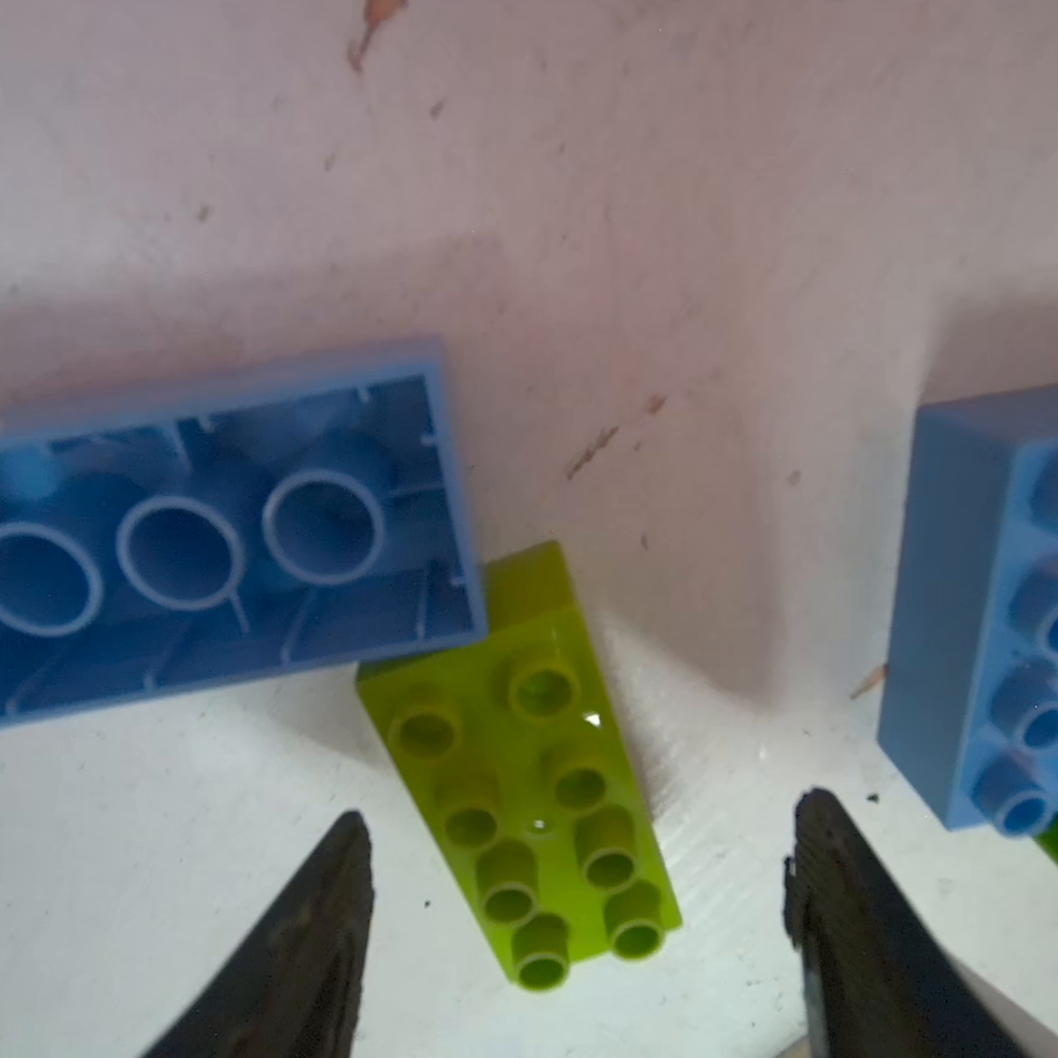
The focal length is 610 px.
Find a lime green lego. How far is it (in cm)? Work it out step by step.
Location: (530, 781)
Opposite edges: (418, 810), (623, 740)
Span in the image = √((623 − 418)² + (810 − 740)²) = 217 px
True span ≈ 3.1 cm
Depth = focal length × true span ÷ span in the image = 610 × 3.1 ÷ 217 = 8.7 cm
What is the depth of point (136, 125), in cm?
7.1
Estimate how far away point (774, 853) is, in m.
0.126
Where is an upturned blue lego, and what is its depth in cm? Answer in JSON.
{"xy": [146, 537], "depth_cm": 6.7}
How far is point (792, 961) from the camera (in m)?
0.131
